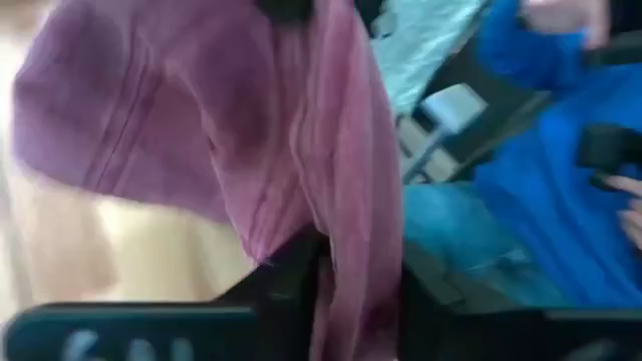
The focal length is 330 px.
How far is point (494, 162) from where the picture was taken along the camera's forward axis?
69.5 centimetres

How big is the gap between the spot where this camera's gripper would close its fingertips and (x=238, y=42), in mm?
78

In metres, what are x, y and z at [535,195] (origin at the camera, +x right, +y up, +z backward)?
(0.398, -0.022, -0.606)

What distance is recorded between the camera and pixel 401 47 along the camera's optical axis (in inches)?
81.62

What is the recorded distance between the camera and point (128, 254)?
0.619 feet

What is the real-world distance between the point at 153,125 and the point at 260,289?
9.9cm

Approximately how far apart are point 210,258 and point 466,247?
531 millimetres

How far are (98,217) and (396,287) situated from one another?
19.2cm

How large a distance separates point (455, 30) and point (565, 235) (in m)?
1.60

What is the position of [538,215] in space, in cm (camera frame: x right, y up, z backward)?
(39.9, -5.9, -59.9)

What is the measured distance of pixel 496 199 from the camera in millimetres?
662

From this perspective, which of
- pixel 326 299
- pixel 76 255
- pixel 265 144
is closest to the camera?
pixel 326 299

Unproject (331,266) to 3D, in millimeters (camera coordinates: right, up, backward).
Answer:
(2, -22, -87)

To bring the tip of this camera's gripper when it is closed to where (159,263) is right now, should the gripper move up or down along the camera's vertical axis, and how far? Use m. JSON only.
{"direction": "down", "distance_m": 0.029}

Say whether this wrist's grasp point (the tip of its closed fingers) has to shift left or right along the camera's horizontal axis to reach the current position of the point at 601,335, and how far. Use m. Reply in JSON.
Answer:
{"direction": "right", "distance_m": 0.021}

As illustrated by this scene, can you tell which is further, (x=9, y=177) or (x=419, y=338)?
(x=9, y=177)

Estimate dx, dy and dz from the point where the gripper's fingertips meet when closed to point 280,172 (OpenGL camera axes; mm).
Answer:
(-25, 23, -4)

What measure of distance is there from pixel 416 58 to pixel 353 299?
2165 mm

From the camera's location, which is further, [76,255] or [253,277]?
[76,255]

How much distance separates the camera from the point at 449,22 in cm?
183.5

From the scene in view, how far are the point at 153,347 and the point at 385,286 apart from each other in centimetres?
5.7

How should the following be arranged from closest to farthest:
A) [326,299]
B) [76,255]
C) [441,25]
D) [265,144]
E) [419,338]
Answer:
[419,338], [326,299], [265,144], [76,255], [441,25]

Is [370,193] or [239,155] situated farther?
[239,155]

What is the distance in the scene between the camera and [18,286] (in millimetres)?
158

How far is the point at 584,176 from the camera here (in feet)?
1.83

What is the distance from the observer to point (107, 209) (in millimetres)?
200

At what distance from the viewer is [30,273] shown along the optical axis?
163mm
